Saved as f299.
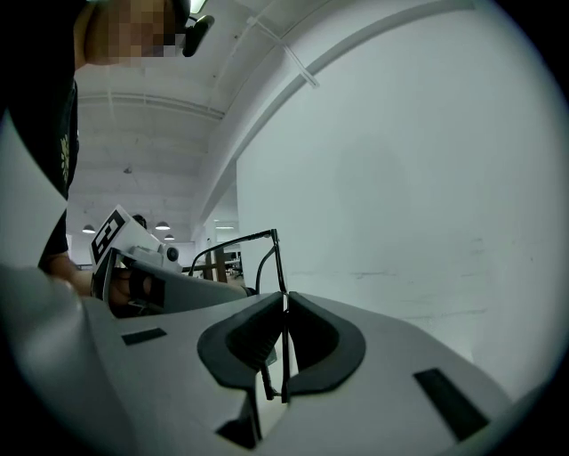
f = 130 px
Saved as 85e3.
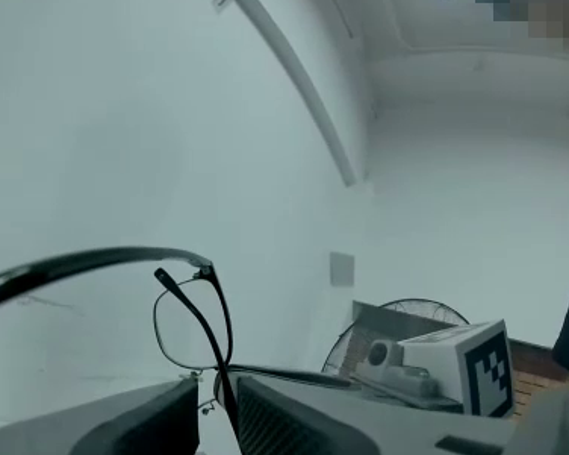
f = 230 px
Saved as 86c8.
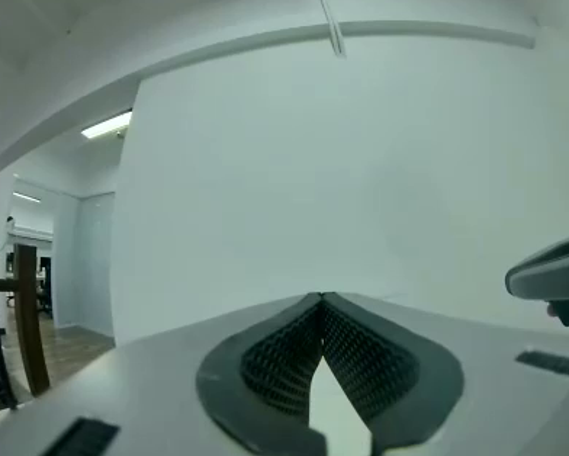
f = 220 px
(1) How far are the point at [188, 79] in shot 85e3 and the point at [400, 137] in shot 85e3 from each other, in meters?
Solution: 1.77 m.
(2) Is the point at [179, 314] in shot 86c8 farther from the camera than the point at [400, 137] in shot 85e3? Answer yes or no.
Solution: No.
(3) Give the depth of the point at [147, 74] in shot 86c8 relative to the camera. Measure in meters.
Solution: 0.90 m.
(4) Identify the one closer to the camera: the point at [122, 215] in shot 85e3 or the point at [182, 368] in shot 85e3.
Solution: The point at [122, 215] in shot 85e3.
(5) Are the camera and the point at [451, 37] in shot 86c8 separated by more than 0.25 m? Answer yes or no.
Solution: Yes.
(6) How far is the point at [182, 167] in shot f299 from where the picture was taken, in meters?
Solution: 2.93 m.
